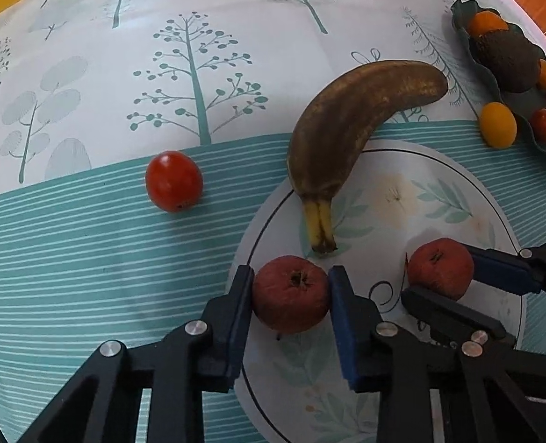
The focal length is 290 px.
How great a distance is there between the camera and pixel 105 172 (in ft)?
0.447

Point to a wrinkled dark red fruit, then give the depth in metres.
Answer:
(290, 293), 0.102 metres

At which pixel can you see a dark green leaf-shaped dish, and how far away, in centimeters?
[521,105], 17.6 centimeters

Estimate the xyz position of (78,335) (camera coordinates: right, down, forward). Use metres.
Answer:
(-0.099, 0.059, 0.113)

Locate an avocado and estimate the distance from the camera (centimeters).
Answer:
(508, 61), 14.8 centimeters

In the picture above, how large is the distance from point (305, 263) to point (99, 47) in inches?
8.33

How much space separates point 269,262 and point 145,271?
0.062 meters

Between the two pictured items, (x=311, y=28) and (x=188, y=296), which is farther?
(x=311, y=28)

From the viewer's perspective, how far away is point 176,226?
13.4 cm

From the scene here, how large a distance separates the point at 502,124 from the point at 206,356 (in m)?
0.223

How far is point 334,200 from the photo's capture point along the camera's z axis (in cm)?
14.6

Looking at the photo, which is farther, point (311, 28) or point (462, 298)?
point (311, 28)

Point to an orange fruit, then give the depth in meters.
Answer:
[498,124], 0.150 meters

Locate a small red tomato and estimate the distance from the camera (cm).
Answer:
(174, 187), 11.7 cm

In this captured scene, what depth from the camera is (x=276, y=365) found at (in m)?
0.122

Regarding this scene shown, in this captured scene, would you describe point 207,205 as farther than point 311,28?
No

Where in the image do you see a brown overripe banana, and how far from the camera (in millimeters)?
(358, 119), 125 millimeters

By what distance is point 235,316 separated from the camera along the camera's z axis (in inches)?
3.45

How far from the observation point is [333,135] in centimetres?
12.2

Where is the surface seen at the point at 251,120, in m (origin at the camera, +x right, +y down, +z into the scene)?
(-0.012, -0.056, 0.153)

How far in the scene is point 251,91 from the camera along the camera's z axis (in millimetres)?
158

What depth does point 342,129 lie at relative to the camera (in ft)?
0.402

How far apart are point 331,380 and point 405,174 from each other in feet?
0.395
